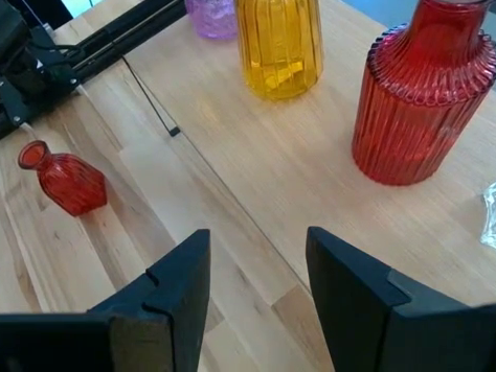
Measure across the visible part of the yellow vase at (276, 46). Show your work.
Actual size: about 5.8 cm
Endpoints: (240, 50), (320, 43)
Apparent size = sqrt((320 - 240)^2 + (50 - 43)^2) = 80 px
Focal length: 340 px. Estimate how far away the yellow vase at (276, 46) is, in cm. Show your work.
Depth = focal length * actual size / apparent size = 340 * 5.8 / 80 = 24.6 cm
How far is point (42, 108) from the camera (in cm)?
54.3
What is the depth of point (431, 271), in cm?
20.2
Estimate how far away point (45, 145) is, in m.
0.38
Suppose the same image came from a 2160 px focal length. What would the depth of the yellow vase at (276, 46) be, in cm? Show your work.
Depth = focal length * actual size / apparent size = 2160 * 5.8 / 80 = 156.6 cm
